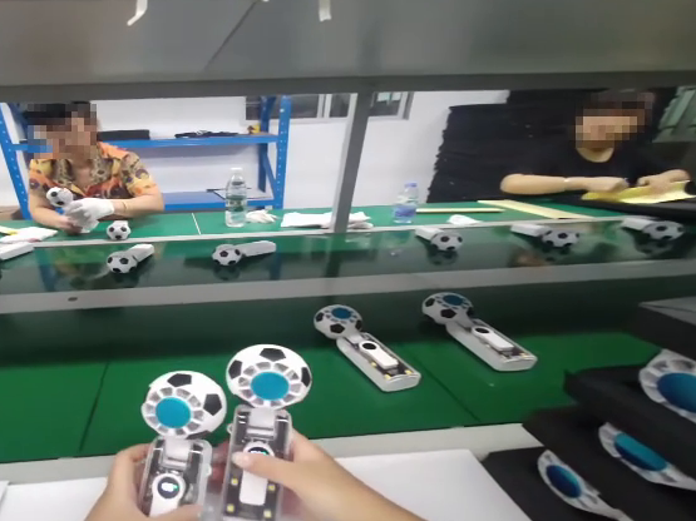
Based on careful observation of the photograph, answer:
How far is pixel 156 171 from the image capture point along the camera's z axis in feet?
10.53

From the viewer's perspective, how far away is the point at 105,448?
327 mm

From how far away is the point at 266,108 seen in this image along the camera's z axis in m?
3.35

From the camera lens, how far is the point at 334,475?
11.95 inches

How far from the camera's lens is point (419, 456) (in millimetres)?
405
